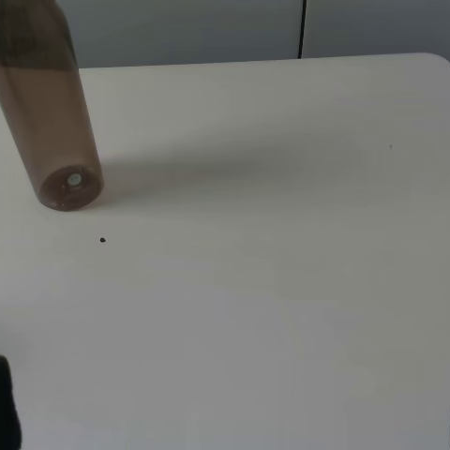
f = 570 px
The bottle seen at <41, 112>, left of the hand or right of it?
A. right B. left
B
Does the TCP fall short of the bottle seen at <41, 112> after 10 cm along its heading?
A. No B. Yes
B
